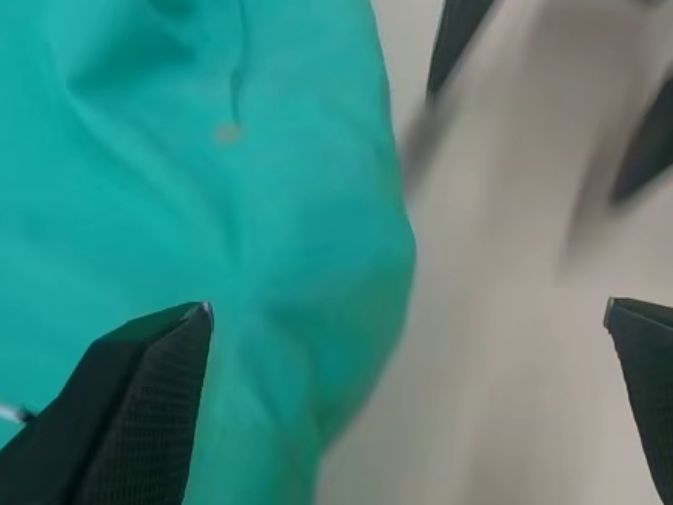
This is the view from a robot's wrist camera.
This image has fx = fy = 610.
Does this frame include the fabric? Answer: yep
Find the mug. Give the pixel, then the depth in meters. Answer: mug not visible
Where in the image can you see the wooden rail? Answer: no wooden rail in this image
